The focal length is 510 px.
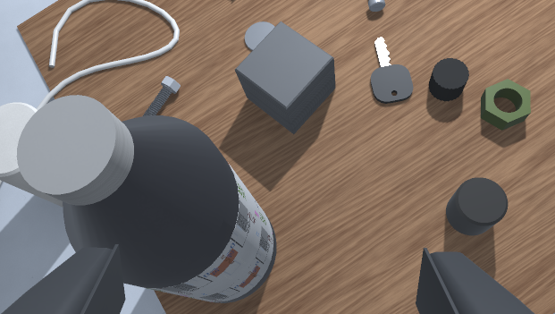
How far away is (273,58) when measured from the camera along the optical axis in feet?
1.032

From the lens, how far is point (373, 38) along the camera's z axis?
0.359m

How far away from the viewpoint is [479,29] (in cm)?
35.0

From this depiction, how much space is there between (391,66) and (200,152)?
19.9cm

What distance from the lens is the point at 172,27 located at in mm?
385

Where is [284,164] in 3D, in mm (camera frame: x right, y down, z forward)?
(5, 5, 338)

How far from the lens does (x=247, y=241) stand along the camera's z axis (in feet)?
0.770

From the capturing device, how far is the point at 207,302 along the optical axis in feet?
1.036

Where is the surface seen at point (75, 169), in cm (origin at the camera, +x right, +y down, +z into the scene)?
(-5.6, 0.3, 13.9)

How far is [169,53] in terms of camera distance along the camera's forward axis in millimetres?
378

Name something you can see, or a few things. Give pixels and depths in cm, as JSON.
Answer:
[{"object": "key", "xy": [390, 78], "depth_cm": 34.4}, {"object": "coin", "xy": [257, 33], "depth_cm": 37.1}, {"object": "bolt", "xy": [163, 96], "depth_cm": 35.7}, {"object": "nut", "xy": [511, 94], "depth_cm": 32.5}, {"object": "bottle", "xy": [150, 199], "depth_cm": 16.5}, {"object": "cap", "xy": [448, 79], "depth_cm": 32.2}]

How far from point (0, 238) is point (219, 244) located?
0.756ft

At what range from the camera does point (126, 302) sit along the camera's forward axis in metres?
0.325

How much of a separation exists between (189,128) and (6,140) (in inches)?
5.39

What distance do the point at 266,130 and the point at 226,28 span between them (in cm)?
8.9
